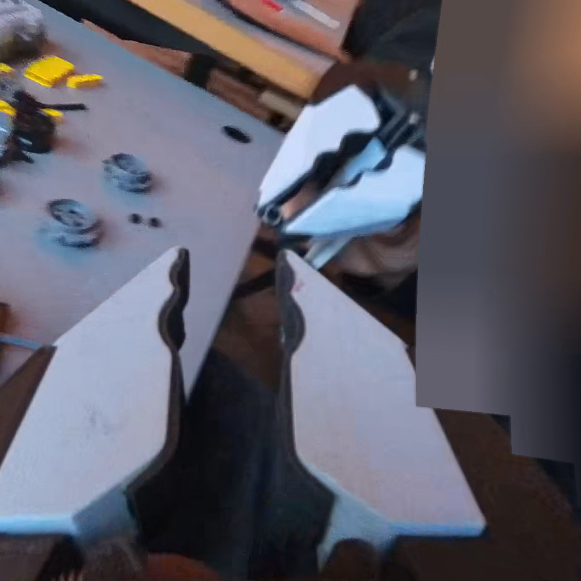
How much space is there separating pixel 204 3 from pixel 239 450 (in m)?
0.515

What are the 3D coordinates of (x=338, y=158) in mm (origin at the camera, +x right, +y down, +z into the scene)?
(18, -56, 204)

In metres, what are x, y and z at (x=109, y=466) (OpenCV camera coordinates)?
(-0.028, 0.027, 0.067)

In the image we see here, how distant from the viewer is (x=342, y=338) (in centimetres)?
9.8

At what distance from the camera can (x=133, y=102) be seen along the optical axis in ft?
1.514

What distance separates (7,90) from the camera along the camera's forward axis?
355 millimetres

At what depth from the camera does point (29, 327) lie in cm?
22.3

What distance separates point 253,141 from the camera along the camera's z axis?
0.536 meters

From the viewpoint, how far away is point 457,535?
0.065m

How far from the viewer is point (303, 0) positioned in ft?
2.932

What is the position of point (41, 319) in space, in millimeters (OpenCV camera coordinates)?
(-133, 15, 231)

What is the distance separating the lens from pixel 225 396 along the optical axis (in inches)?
14.55

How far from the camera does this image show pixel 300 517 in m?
0.075
